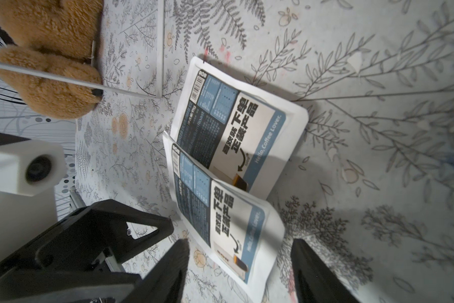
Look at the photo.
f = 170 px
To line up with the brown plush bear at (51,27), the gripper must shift left.
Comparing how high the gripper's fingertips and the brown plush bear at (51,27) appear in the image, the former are lower.
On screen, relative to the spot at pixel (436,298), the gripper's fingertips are higher.
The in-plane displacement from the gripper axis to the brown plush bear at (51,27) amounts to 0.314 m to the left and 0.134 m up.
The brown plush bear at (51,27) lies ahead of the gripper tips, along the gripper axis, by 0.269 m.
